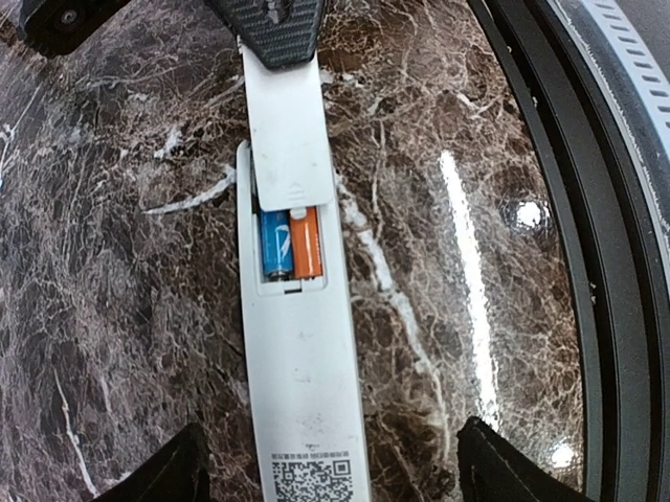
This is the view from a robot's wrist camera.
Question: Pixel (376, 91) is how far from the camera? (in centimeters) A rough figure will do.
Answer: 15 cm.

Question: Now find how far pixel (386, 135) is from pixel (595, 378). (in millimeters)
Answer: 136 mm.

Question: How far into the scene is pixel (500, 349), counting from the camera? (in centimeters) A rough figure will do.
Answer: 12 cm.

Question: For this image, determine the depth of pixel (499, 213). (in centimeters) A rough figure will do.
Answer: 13 cm.

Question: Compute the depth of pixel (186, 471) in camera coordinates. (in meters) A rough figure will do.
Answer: 0.08 m.

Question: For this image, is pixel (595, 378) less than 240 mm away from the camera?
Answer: Yes.

